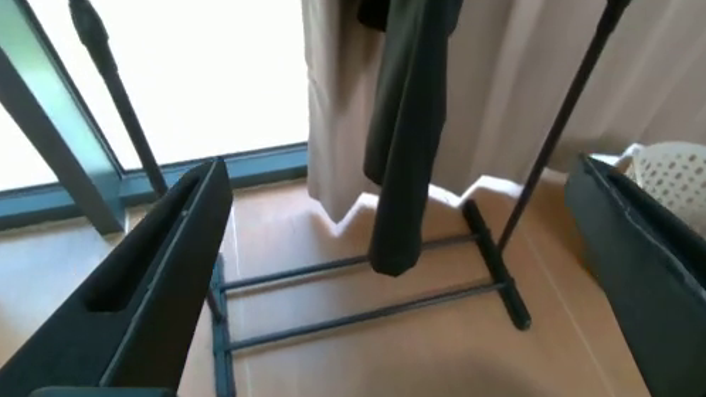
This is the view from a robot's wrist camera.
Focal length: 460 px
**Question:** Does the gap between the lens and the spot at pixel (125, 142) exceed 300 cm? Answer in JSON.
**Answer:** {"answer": false}

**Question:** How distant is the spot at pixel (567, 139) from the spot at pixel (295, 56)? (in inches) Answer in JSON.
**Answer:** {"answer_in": 33.2}

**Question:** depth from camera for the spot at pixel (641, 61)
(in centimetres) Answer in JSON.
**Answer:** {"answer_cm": 113.5}

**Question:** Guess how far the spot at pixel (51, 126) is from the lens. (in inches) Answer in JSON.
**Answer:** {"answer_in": 40.1}

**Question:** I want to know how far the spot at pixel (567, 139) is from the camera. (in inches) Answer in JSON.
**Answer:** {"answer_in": 54.2}

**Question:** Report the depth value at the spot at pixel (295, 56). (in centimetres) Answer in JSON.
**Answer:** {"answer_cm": 123.2}

